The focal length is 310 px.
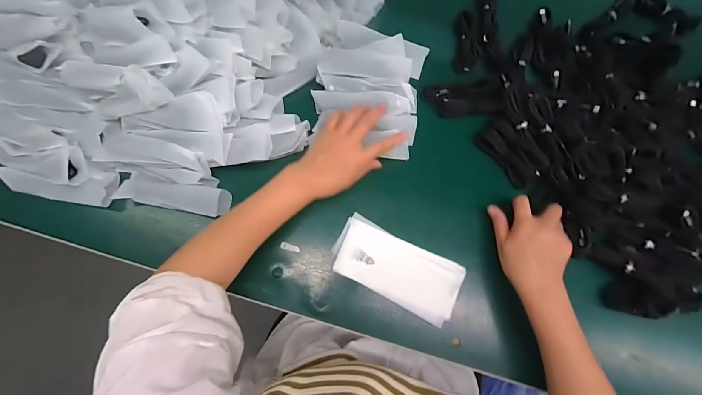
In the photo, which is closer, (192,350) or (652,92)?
(192,350)

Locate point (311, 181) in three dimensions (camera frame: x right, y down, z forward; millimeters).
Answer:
(-53, -21, 416)

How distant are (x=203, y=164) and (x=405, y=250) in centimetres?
31.6

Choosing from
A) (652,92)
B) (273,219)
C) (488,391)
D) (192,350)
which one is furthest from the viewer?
(488,391)

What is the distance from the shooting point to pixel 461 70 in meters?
0.53

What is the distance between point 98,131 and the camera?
0.45m

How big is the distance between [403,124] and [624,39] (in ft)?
1.36

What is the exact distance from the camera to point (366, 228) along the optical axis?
1.511 feet

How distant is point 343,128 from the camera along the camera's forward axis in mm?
422

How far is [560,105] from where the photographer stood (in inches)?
18.36

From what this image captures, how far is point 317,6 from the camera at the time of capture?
480 millimetres

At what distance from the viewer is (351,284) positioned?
0.44 meters

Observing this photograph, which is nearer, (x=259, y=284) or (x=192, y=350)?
(x=192, y=350)

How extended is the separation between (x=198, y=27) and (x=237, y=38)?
0.170 ft

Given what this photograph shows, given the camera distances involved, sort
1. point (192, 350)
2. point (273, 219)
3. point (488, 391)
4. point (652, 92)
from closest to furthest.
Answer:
point (192, 350)
point (273, 219)
point (652, 92)
point (488, 391)

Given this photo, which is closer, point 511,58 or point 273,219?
point 273,219

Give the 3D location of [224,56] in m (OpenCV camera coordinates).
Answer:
(-0.180, -0.201, 0.442)

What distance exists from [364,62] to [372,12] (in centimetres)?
10.9

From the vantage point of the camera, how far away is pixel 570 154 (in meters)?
0.45

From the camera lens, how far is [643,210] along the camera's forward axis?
44.9 cm

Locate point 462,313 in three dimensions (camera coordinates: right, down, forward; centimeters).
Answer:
(16.2, 17.0, 45.1)

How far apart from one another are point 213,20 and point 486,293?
1.872 ft

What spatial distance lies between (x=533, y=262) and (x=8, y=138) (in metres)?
0.75
